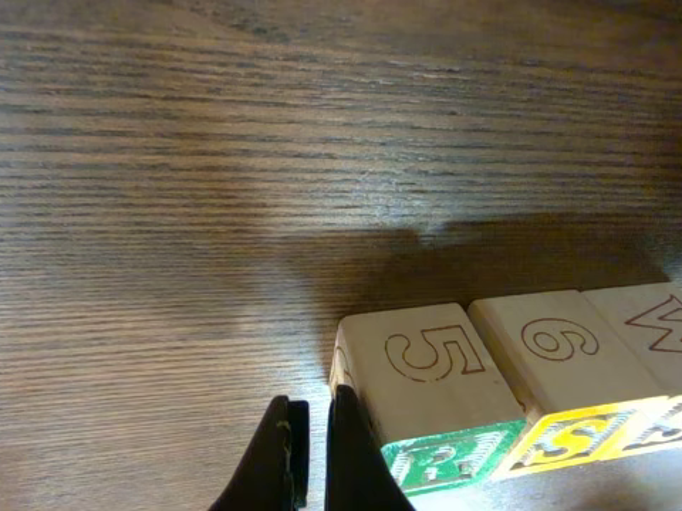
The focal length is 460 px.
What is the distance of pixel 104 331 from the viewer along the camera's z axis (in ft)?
0.295

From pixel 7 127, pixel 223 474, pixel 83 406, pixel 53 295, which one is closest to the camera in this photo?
pixel 7 127

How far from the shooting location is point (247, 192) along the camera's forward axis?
7.7 centimetres

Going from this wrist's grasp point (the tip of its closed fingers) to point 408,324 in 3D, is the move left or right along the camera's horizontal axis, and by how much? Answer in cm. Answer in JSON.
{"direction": "right", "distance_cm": 2.4}

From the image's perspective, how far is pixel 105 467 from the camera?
0.125m

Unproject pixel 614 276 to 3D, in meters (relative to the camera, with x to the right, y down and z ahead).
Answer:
(0.069, 0.005, 0.122)

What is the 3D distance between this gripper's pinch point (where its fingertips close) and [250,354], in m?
0.020

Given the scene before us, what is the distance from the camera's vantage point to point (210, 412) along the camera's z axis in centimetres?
11.9

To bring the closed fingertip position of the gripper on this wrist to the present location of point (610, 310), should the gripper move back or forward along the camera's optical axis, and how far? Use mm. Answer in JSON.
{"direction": "forward", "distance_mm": 23}

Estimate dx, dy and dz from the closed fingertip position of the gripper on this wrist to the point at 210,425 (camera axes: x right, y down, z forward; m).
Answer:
(-0.026, 0.012, 0.028)

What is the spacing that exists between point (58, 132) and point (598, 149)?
94mm

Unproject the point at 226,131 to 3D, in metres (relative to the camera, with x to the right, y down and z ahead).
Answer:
(-0.018, -0.019, 0.069)

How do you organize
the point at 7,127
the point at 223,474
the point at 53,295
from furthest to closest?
the point at 223,474 → the point at 53,295 → the point at 7,127

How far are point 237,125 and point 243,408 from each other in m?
0.080

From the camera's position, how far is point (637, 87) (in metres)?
0.084

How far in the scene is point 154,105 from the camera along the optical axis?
0.064 m

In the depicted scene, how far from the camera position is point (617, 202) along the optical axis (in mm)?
104

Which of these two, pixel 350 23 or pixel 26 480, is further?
pixel 26 480

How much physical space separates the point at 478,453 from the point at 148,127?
87 mm

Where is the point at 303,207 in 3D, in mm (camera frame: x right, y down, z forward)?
(-7, -9, 83)

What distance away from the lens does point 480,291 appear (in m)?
0.113

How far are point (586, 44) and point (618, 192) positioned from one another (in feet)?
0.124

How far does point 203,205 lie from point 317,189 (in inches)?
0.78

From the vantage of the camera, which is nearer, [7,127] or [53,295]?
[7,127]

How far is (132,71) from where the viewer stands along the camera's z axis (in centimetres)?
6.0

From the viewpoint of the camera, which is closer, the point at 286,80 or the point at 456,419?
the point at 286,80
